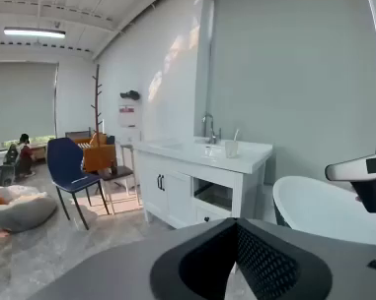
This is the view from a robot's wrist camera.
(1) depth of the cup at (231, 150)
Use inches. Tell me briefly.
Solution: The distance between the lens and the cup at (231, 150) is 33.1 in.
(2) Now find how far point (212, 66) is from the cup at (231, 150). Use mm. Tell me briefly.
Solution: distance from the cup at (231, 150) to point (212, 66) is roughly 1092 mm
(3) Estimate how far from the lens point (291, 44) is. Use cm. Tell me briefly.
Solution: The estimated depth of point (291, 44) from the camera is 87.2 cm.
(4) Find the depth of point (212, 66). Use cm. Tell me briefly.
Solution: Relative to the camera, point (212, 66) sits at a depth of 145.5 cm.
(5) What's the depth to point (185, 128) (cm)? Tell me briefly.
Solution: The distance between the lens and point (185, 128) is 161.2 cm.
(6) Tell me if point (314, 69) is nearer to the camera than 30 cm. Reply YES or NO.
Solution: NO
